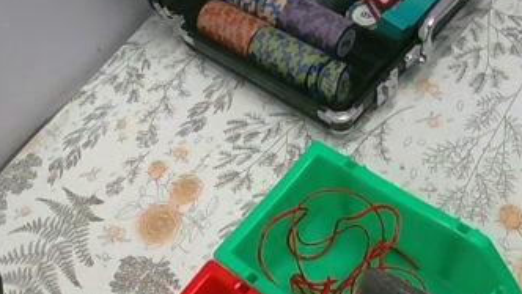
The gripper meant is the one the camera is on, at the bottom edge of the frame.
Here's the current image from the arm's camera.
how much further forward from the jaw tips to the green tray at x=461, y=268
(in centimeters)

16.8

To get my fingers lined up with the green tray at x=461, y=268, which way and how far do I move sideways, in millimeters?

right: 198

